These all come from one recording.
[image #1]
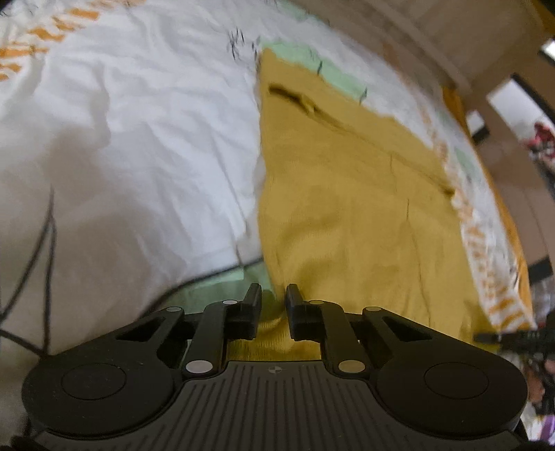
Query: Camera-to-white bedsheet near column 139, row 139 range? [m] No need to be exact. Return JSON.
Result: {"value_m": 0.17}
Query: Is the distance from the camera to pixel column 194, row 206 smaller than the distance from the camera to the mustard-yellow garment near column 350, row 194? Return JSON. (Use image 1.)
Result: {"value": true}
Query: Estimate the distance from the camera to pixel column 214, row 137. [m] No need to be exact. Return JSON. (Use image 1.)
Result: {"value_m": 0.21}
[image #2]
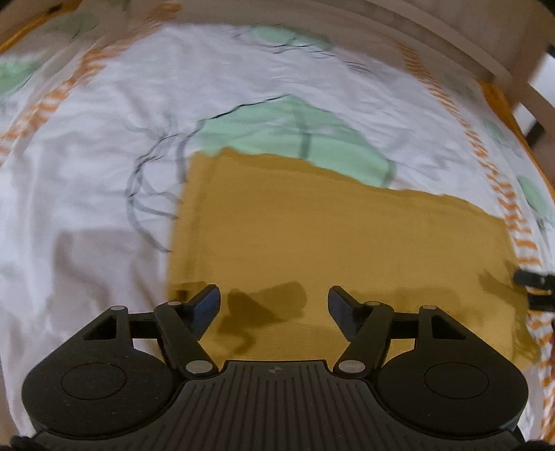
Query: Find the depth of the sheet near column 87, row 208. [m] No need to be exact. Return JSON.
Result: {"value_m": 0.18}
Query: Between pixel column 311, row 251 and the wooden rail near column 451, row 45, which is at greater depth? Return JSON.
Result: {"value": "wooden rail near column 451, row 45"}
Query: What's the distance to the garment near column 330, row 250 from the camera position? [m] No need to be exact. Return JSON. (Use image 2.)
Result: {"value_m": 0.21}
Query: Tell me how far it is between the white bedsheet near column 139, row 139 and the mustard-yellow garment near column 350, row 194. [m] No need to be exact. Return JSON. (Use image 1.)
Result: {"value_m": 0.21}
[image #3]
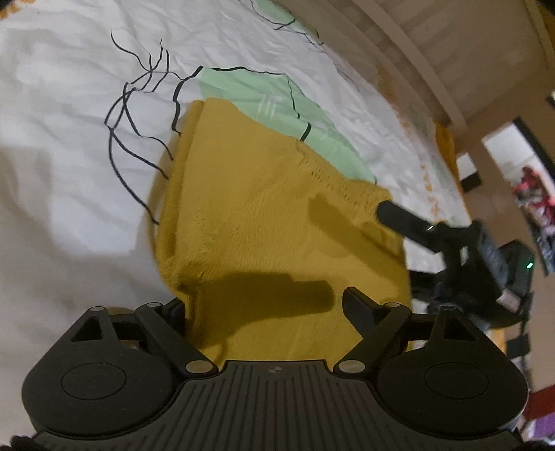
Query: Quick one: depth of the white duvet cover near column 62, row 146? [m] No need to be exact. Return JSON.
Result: {"value_m": 0.10}
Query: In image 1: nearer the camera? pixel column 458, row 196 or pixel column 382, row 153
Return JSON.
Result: {"value": "pixel column 382, row 153"}
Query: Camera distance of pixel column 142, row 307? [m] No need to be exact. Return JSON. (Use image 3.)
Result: {"value_m": 0.09}
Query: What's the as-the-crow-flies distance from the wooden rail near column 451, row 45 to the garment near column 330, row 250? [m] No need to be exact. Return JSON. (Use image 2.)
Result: {"value_m": 1.13}
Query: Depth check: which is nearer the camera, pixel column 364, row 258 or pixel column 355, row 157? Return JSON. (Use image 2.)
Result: {"value": "pixel column 364, row 258"}
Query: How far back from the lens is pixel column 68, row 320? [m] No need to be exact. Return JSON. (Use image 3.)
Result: {"value_m": 0.08}
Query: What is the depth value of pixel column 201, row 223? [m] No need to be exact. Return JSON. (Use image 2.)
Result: {"value_m": 0.20}
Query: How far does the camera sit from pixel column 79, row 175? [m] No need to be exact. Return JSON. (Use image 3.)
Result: {"value_m": 0.10}
